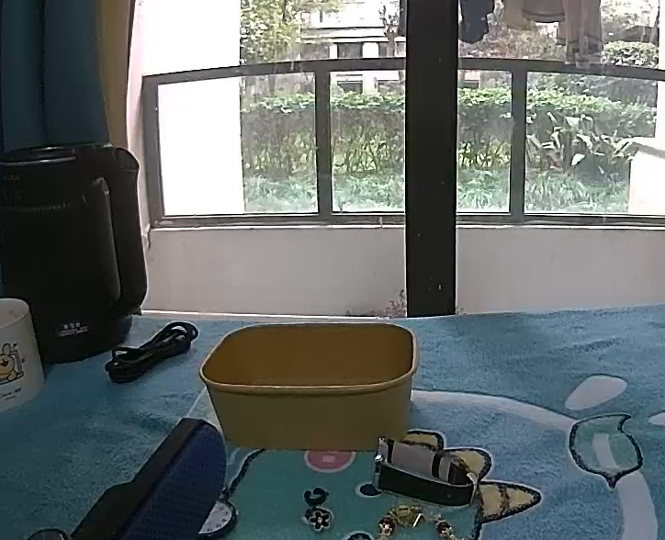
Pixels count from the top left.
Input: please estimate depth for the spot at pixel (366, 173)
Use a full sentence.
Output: The spot at pixel (366, 173) is at a depth of 2.07 m.
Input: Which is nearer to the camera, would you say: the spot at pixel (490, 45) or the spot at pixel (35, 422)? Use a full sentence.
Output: Of the spot at pixel (490, 45) and the spot at pixel (35, 422), the lower depth value goes to the spot at pixel (35, 422).
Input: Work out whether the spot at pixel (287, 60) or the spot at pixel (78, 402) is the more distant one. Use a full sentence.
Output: Of the spot at pixel (287, 60) and the spot at pixel (78, 402), the one with the larger depth is the spot at pixel (287, 60).
